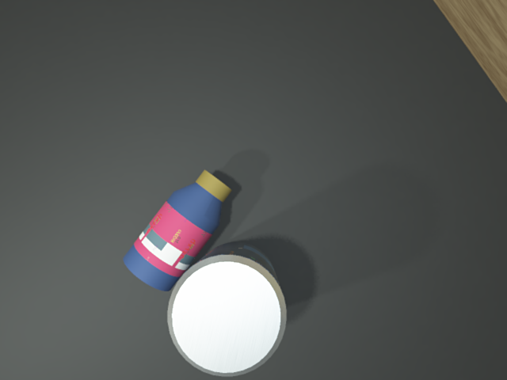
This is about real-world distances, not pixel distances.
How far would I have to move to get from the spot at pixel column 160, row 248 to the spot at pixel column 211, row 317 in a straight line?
~85 mm
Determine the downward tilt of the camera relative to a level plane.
~86°
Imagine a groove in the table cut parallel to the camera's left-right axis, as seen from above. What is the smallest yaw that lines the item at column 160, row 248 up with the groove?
~53°
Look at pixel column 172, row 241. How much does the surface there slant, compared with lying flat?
~9°
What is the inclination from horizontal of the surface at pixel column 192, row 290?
~0°
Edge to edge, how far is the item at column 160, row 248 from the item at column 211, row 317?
~5 mm
